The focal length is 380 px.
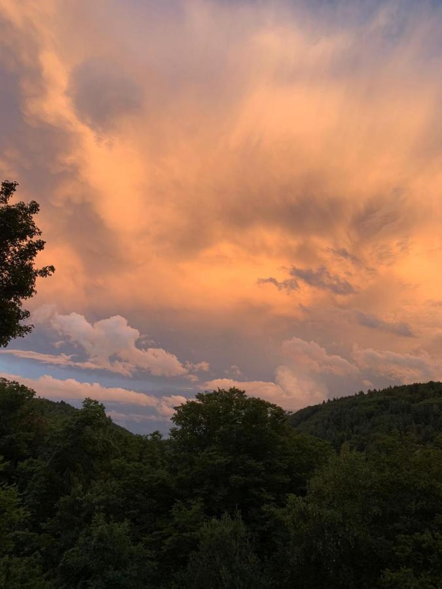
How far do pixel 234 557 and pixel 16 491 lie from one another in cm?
1658

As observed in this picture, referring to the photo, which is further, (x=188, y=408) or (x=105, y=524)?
(x=188, y=408)

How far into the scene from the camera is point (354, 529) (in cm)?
1895

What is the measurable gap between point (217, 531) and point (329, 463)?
1179 cm

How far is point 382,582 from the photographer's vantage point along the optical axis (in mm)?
17172

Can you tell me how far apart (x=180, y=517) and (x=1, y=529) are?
1191cm

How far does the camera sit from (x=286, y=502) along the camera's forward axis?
31734 mm

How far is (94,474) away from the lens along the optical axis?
41.2 metres

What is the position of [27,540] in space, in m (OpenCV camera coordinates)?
(-16.69, 21.25, 32.66)

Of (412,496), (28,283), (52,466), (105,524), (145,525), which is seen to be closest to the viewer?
(28,283)

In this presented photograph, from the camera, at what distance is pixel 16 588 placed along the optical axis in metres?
18.3

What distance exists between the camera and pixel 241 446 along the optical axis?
3678 centimetres

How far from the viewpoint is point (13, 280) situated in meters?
16.7

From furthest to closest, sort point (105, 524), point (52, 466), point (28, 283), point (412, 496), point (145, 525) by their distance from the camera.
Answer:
1. point (52, 466)
2. point (145, 525)
3. point (105, 524)
4. point (412, 496)
5. point (28, 283)

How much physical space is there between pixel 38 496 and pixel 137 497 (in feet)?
36.0

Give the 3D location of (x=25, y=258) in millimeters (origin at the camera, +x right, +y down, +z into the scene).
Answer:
(-8912, -1654, 17203)

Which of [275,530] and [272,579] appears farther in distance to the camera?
[275,530]

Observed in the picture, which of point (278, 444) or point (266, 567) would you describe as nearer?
point (266, 567)

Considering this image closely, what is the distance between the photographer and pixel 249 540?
28406mm

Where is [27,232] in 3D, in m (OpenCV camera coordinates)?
(-8.70, -2.79, 17.03)

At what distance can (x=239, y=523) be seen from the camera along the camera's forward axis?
2316cm

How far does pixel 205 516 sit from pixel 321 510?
13.1m

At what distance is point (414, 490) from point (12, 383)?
51.7 meters
